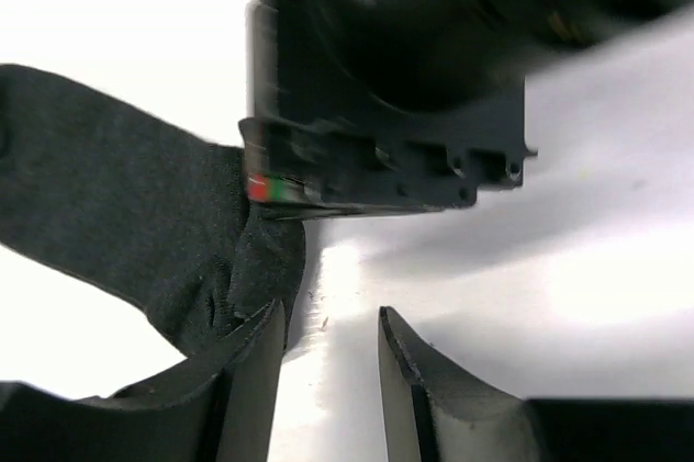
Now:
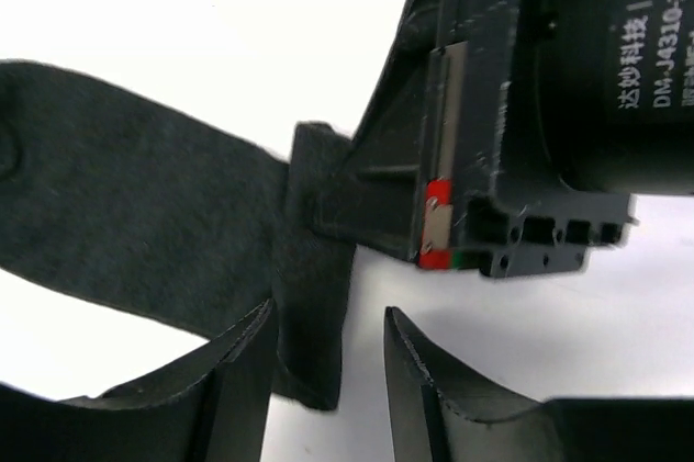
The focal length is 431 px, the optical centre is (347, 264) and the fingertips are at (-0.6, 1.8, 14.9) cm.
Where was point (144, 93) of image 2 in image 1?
[100, 89]
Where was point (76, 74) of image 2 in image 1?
[48, 73]
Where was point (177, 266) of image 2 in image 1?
[115, 238]
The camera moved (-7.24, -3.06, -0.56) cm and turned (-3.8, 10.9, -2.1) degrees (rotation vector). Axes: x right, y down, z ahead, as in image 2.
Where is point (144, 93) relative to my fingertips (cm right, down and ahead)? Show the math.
Same point in image 1: (100, 89)
Lens distortion: small
Corrected for the turn = (100, 89) rotated by (3.8, -10.9, 2.1) degrees = (-27, 13)
Disparity in x = -27 - 144 = -171 px
Pixels from centre = -27 - 347 = -374 px
Depth = (focal length × move right - pixels from centre × move ahead) / disparity = (431 × (-7.24) - (-374) × (-0.56)) / (-171) = (-3120.44 - 209.44) / (-171) = -3329.88 / (-171) = 19.5 cm
Right of the camera = (x - centre x) × depth / focal length = (144 - 347) × 19.5 / 431 = -9.2 cm
Down from the camera = (y - centre y) × depth / focal length = (93 - 264) × 19.5 / 431 = -7.7 cm
From the fingertips = (right, down, depth) - fingertips = (-9.2, -7.7, 19.5) - (-0.6, 1.8, 14.9) = (-8.6, -9.5, 4.6) cm
Between the fingers? no
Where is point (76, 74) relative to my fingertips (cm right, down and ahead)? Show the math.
Same point in image 1: (48, 73)
Lens distortion: small
Corrected for the turn = (48, 73) rotated by (3.8, -10.9, 2.1) degrees = (-99, -16)
Disparity in x = -99 - 76 = -175 px
Pixels from centre = -99 - 347 = -446 px
Depth = (focal length × move right - pixels from centre × move ahead) / disparity = (431 × (-7.24) - (-446) × (-0.56)) / (-175) = (-3120.44 - 249.76) / (-175) = -3370.2 / (-175) = 19.3 cm
Right of the camera ≈ -12.3 cm
Down from the camera ≈ -8.6 cm
From the fingertips = (right, down, depth) - fingertips = (-12.3, -8.6, 19.3) - (-0.6, 1.8, 14.9) = (-11.7, -10.4, 4.4) cm
Between the fingers? no
